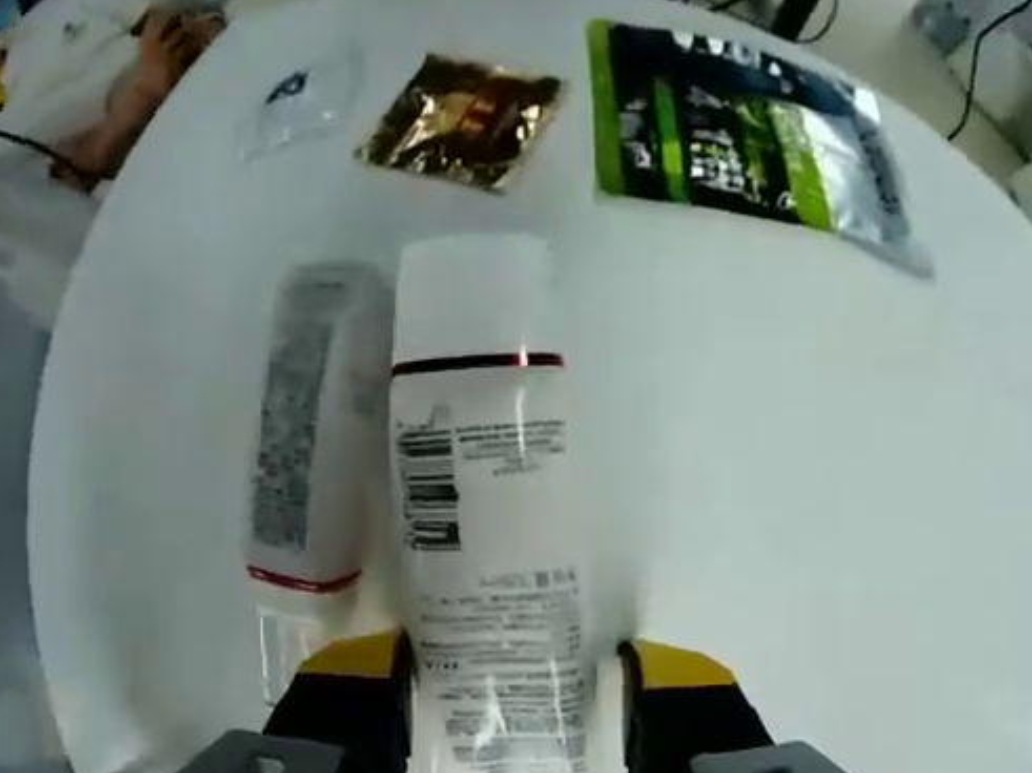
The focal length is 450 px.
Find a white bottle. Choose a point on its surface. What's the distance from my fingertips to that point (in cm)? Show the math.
Where the fingertips would meet: at (560, 620), depth ≈ 12.8 cm
White bottle: at (484, 542), depth ≈ 9.5 cm
Forward = object depth − fingertip depth = 9.5 − 12.8 = -3.3 cm
Right of the fingertips ≈ -2.0 cm
Down from the fingertips ≈ -3.2 cm
Distance = √(forward² + right² + down²) = √((-3.3)² + (-2.0)² + (-3.2)²) = 5.0 cm
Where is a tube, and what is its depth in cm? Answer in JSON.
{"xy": [303, 437], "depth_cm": 9.7}
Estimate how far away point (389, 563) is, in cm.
12.2
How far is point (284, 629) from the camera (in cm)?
12.0
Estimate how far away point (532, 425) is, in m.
0.096
